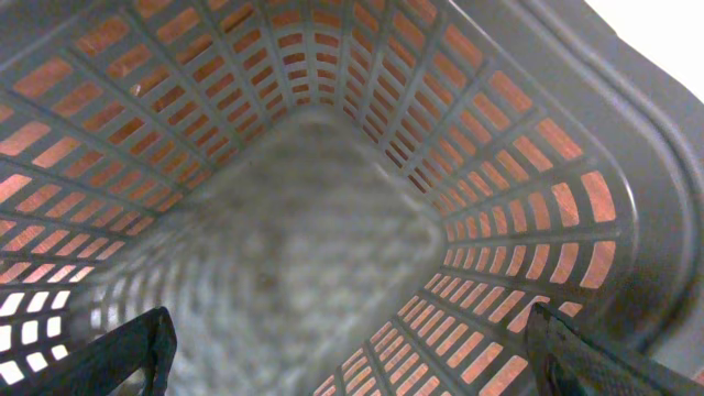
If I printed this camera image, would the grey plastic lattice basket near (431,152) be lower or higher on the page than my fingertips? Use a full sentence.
The grey plastic lattice basket near (431,152) is higher in the camera image.
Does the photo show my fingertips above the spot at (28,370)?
Yes.
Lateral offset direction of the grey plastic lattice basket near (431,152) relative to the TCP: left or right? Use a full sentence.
To line up with the grey plastic lattice basket near (431,152), the gripper must shift right.
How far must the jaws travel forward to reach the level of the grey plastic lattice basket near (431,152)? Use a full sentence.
Along the gripper's pointing direction, the grey plastic lattice basket near (431,152) lies ahead of the fingertips by 218 mm.
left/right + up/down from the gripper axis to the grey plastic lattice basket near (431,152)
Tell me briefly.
Move 66 mm to the right and 25 mm down.
